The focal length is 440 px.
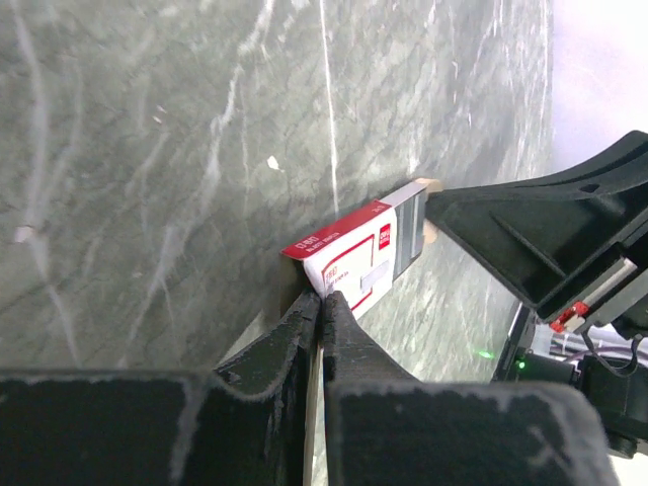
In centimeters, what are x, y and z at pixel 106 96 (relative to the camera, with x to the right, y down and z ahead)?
(-4.9, -3.3, 10.1)

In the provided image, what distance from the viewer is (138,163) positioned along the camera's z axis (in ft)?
0.36

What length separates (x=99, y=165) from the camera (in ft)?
0.33

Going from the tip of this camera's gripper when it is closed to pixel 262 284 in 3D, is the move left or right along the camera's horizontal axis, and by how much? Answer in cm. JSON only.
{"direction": "left", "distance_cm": 2.1}

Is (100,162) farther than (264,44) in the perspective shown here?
No

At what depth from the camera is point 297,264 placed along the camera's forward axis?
0.447 feet

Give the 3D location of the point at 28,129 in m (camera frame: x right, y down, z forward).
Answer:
(-0.059, -0.023, 0.089)

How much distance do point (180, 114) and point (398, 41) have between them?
0.408 feet

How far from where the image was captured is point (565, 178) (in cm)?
22.0

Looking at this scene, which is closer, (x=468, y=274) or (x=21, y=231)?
(x=21, y=231)

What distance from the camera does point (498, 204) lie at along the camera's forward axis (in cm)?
21.7

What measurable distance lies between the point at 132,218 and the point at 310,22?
9.1cm

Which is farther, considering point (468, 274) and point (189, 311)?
point (468, 274)

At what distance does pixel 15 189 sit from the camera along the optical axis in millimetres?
89

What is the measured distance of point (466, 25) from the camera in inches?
10.20

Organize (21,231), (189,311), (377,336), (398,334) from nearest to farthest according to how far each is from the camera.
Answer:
1. (21,231)
2. (189,311)
3. (377,336)
4. (398,334)

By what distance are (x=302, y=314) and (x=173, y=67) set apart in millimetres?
71

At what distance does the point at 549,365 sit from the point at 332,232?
0.40m

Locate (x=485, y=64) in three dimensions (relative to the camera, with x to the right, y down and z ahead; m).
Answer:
(0.111, -0.122, 0.294)

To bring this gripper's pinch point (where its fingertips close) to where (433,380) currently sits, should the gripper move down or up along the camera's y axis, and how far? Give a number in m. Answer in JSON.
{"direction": "down", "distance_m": 0.078}

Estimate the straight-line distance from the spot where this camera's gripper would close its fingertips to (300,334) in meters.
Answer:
0.05

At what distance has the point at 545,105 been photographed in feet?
1.52

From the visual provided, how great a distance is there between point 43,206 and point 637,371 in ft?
1.58

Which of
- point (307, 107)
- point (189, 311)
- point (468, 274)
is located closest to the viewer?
point (189, 311)

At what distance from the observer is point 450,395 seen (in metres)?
0.03

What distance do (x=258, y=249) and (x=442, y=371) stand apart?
217mm

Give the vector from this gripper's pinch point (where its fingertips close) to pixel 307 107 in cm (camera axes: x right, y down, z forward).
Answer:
(-0.6, -6.6, 0.6)
